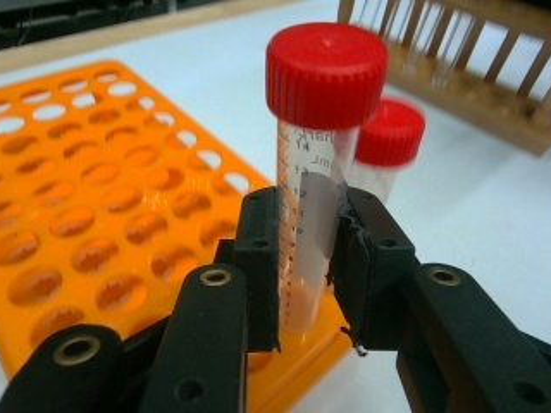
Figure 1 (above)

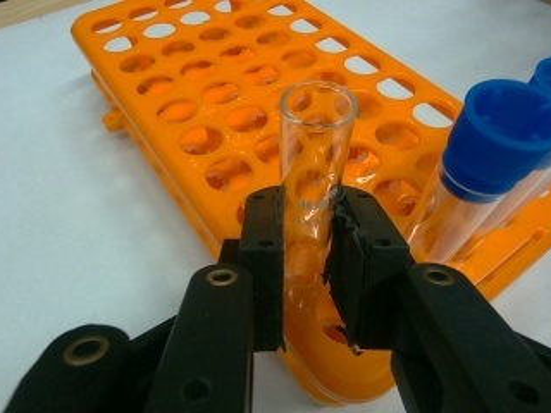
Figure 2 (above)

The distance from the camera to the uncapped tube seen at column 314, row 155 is 7 centimetres.
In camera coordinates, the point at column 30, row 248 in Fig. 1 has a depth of 15 centimetres.
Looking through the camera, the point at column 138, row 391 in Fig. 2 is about 6 centimetres away.
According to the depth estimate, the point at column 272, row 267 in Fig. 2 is 8 centimetres from the camera.
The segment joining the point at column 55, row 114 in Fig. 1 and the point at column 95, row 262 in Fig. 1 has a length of 13 centimetres.
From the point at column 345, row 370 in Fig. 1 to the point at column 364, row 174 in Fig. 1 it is 12 centimetres.
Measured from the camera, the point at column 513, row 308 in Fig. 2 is 16 centimetres away.
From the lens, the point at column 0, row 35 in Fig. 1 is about 168 centimetres away.
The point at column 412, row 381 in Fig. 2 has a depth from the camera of 7 centimetres.
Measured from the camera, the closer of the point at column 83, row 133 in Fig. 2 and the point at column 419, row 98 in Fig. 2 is the point at column 419, row 98 in Fig. 2.
